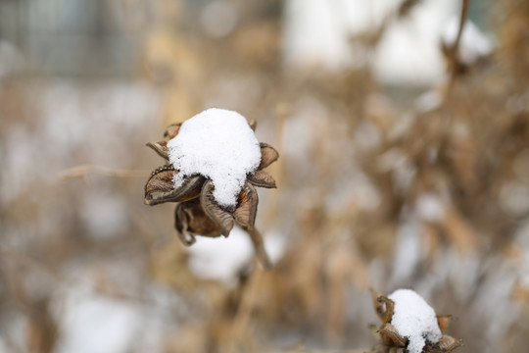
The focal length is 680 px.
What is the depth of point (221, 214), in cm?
19.3
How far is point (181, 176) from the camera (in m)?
0.199
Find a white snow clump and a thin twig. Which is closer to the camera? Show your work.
White snow clump: at (216, 152), depth ≈ 20.3 cm
Thin twig: at (101, 172), depth ≈ 25.2 cm
Depths: 20.3 < 25.2
Closer to the camera: white snow clump
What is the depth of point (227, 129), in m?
0.206
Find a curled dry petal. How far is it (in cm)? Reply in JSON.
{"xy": [168, 188], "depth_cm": 20.1}
